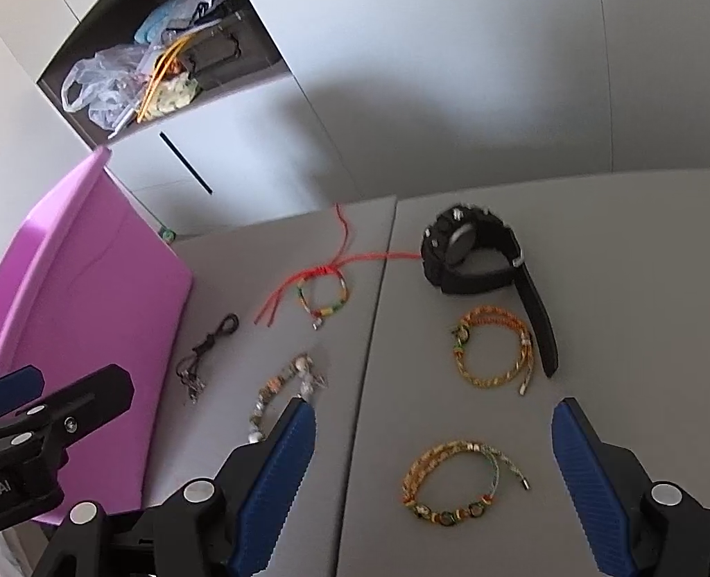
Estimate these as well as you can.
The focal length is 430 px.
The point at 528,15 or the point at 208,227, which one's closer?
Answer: The point at 528,15
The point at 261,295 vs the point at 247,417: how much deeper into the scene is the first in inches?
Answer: About 2.9 in
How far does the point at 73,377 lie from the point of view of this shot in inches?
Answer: About 11.5 in
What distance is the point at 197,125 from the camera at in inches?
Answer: About 35.7 in
